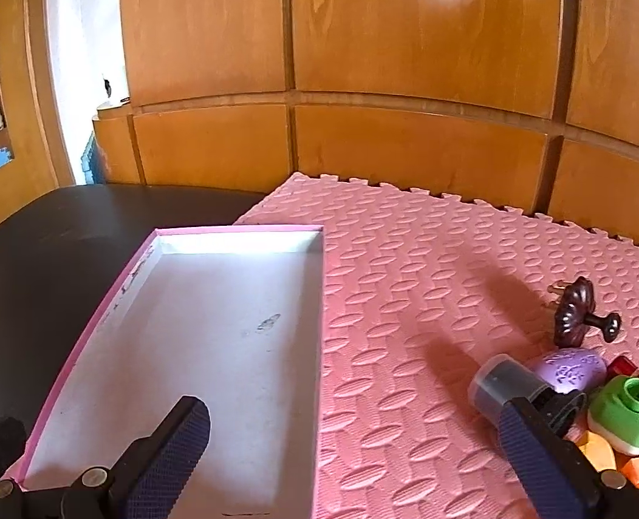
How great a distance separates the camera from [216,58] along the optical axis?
0.533 metres

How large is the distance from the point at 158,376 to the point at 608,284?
0.454 m

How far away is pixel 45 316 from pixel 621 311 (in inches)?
25.68

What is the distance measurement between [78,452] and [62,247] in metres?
0.446

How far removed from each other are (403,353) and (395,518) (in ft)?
0.421

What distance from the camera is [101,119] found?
0.750 metres

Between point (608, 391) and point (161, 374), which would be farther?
point (161, 374)

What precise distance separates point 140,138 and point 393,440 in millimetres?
734

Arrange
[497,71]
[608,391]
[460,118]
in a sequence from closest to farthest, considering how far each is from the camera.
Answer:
[608,391] → [497,71] → [460,118]

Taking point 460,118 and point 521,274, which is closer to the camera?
point 521,274

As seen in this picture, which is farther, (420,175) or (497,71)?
(420,175)

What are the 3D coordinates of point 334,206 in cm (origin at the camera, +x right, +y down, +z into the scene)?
(1.8, -6.8, 47.5)

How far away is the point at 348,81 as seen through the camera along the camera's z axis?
1.574 feet

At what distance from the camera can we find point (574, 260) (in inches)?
14.36

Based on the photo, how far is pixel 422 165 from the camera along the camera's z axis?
0.503 m

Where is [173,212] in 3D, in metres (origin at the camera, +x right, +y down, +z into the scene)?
(-0.237, -0.078, 0.572)

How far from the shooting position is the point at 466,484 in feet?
0.586

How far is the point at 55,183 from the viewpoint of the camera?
1603 mm

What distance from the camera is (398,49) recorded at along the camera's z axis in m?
0.428

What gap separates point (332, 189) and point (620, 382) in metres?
0.423

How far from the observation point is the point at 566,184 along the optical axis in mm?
423

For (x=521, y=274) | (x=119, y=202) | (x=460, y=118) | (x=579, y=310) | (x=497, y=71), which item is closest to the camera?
(x=579, y=310)

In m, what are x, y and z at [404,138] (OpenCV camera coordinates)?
(0.116, -0.170, 0.493)
